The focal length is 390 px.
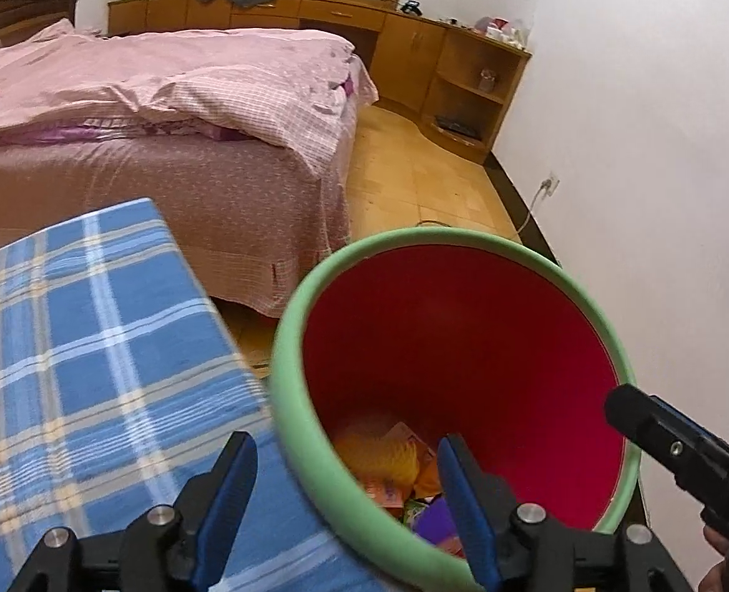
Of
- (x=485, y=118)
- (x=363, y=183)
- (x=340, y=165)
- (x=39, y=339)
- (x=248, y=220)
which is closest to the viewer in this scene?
(x=39, y=339)

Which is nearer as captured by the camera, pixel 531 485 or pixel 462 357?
pixel 531 485

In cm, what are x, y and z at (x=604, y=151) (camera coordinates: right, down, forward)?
(84.6, -53.9, 110.3)

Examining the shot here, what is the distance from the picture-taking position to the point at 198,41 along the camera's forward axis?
128.3 centimetres

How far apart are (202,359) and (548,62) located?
6.885 ft

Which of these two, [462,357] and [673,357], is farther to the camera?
[673,357]

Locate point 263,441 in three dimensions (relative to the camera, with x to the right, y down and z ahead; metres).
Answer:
(-0.047, 0.066, 0.164)

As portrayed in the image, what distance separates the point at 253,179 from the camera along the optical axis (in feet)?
2.08

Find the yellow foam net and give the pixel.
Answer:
[381,453]

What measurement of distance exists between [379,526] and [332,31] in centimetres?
306.5

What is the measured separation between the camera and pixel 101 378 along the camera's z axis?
0.537 ft

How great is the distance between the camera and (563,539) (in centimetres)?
6.0

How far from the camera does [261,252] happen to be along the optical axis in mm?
703

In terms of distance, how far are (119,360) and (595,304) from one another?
318 millimetres

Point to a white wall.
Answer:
(699, 179)

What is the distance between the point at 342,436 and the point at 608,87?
4.946 ft

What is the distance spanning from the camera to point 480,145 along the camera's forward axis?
2.20 meters

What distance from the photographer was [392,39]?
7.577 ft

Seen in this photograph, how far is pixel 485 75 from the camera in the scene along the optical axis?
2074mm
